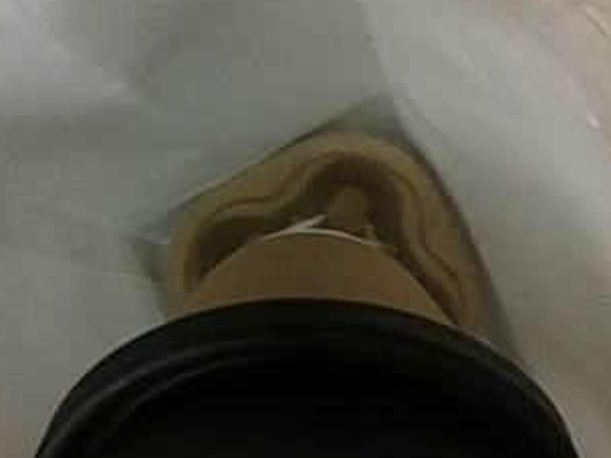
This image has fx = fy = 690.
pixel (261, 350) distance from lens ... 0.08 m
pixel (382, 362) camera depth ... 0.08 m
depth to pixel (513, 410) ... 0.08 m
